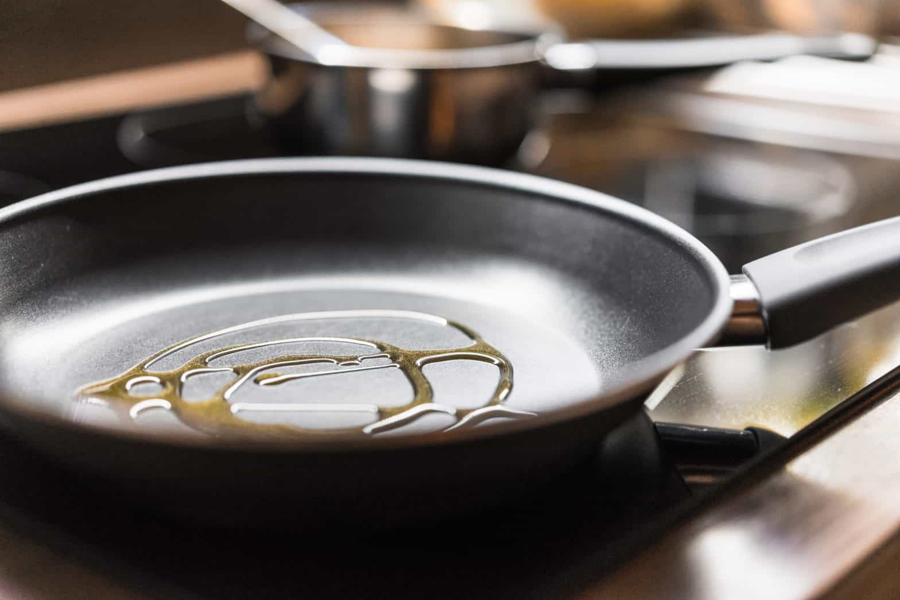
**Need the closer of the oil swirl in pan and the pan handle at pixel 703,50 to the camera. Format: JSON**
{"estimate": "oil swirl in pan"}

**Give me the range from the camera to the surface at 586,66. Report lengths in mm. Format: JSON**
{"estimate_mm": 711}

**How far is the surface at 466,228 from where the picture was taken in mm? Format: JSON**
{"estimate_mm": 531}

**If I'm looking through this camera, how far away is the surface at 271,325 in mm? Format: JSON**
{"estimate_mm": 476}

**In this picture, how far from the camera is the surface at 298,251 in mm? Format: JSON**
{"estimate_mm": 537}

**Please give distance of the oil swirl in pan at pixel 264,375 from the surface at 271,325. Report lengths in mm. Format: JSON**
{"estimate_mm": 41}

